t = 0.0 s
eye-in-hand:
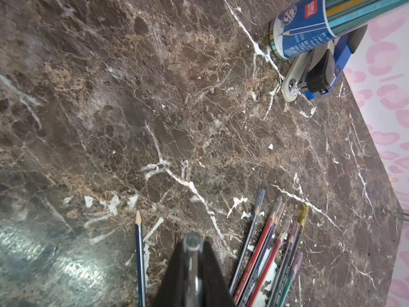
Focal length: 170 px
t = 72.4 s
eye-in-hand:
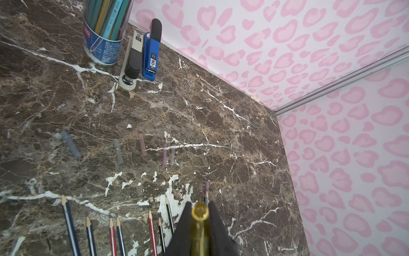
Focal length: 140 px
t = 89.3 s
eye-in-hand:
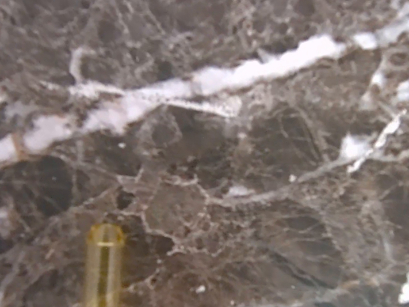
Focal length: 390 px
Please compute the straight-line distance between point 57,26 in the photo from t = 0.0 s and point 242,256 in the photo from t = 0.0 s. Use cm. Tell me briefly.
~32.1 centimeters
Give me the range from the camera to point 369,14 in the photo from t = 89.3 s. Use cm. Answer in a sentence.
It's 10.3 centimeters away.
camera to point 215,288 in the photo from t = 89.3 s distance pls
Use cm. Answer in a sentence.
Point 215,288 in the photo from t = 89.3 s sits about 9.6 centimeters away.
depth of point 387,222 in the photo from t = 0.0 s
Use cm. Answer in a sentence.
It's about 60.1 centimeters away.
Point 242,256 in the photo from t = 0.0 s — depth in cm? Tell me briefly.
Roughly 25.0 centimeters.
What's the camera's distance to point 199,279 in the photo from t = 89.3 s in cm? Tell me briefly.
Close to 9.6 centimeters.
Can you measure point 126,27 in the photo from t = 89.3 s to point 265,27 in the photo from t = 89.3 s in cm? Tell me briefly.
3.4 centimeters
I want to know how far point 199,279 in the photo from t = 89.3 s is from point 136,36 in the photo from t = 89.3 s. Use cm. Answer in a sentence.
The distance is about 5.8 centimeters.
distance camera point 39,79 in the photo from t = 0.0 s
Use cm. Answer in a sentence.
The camera is 13.4 centimeters from point 39,79 in the photo from t = 0.0 s.
